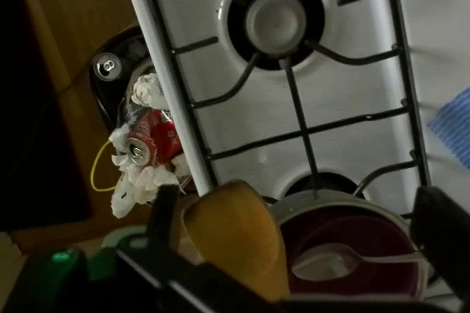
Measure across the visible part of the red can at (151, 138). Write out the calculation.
Real size ≈ 9.1 cm
Edge pixels: (143, 115), (160, 164)
Apparent size = √((160 - 143)² + (164 - 115)²) = 52 px
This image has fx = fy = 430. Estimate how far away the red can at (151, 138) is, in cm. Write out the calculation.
Distance = focal length · real size / apparent size = 430 · 9.1 / 52 = 75.2 cm
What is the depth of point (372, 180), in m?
0.49
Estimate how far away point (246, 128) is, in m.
0.49
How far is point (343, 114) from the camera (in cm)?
47.6
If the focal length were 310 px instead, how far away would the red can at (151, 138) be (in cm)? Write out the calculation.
Distance = focal length · real size / apparent size = 310 · 9.1 / 52 = 54.2 cm
